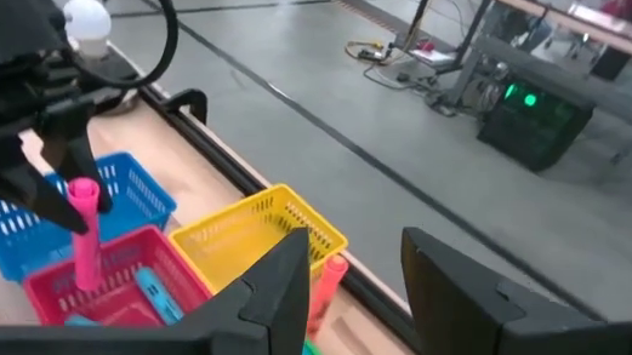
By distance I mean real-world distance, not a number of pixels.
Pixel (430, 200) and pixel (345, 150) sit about 0.5 m from each other.
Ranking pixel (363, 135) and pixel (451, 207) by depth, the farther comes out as pixel (363, 135).
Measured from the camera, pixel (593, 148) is 3.0 m away.
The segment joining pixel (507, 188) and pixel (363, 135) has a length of 0.9 m.
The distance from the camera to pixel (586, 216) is 2.3 m.
